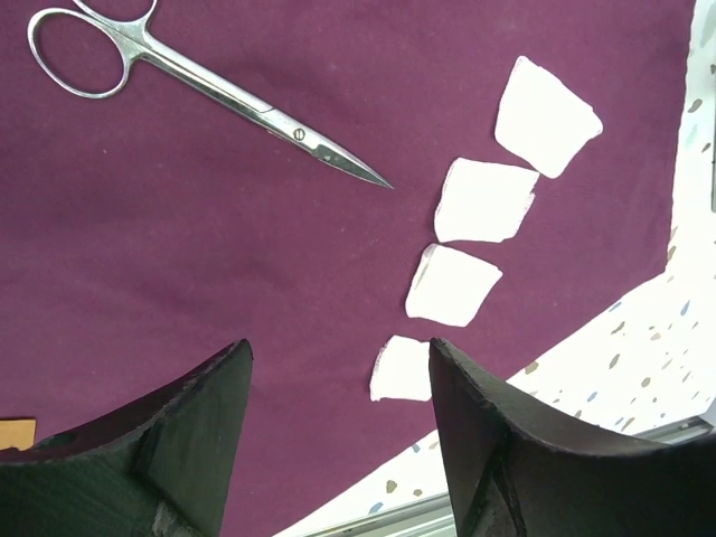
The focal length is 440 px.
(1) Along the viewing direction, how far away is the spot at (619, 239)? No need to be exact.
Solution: Estimated at 0.35 m.
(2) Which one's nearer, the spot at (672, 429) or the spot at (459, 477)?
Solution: The spot at (459, 477), I think.
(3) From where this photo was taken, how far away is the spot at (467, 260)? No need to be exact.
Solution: Roughly 0.28 m from the viewpoint.
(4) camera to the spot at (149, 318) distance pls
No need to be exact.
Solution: It's roughly 0.21 m from the lens.
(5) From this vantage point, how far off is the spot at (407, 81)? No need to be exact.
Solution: The spot at (407, 81) sits about 0.21 m away.
